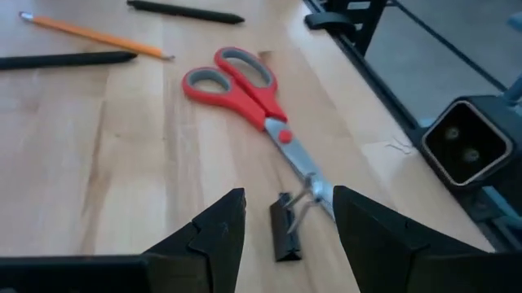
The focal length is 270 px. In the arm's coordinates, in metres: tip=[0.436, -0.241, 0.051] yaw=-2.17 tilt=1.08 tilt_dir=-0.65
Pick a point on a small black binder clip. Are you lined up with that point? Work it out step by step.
Small black binder clip: pixel (286, 230)
Going straight down, the gripper lands at: (273, 242)
Gap right in the picture ≈ 0.007 m
Gap up in the picture ≈ 0.005 m
Picture right, in the arm's axes = (cos(yaw), sin(yaw)) = (cos(-2.17), sin(-2.17)) = (-0.564, -0.826)
Picture up, in the arm's axes = (-sin(yaw), cos(yaw)) = (0.826, -0.564)
Move = gap right * picture right + gap up * picture up = 0.007 * (-0.564, -0.826) + 0.005 * (0.826, -0.564) = (0.000, -0.009) m
Goal = tip + move = (0.436, -0.241) + (0.000, -0.009) = (0.436, -0.250) m
Distance to move = sqrt(0.000^2 + (-0.009)^2) = 0.009 m
Lined up (within 0.02 m)? 0.009 < 0.02, so yes
